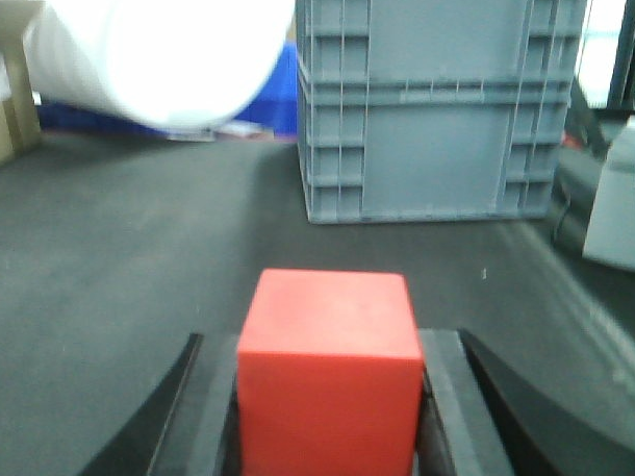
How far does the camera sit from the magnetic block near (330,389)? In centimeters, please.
9.4 cm

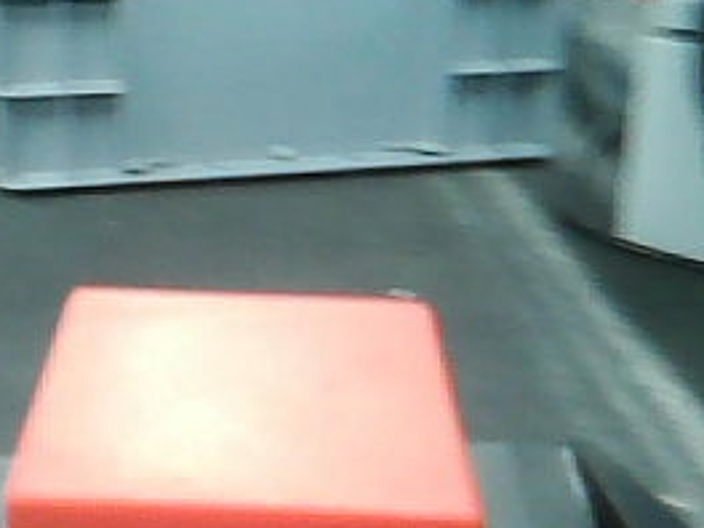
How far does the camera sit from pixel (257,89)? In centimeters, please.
88.3 cm

